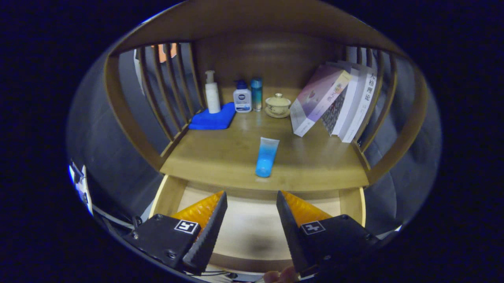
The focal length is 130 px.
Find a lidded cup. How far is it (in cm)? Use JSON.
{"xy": [278, 105], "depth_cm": 36.7}
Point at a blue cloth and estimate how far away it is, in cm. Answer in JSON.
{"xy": [212, 119], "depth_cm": 37.5}
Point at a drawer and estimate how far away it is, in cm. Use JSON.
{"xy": [252, 231], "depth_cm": 24.4}
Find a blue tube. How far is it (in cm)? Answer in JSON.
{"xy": [266, 157], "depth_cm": 25.0}
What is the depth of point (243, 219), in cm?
27.3
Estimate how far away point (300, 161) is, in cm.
26.7
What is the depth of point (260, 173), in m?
0.235
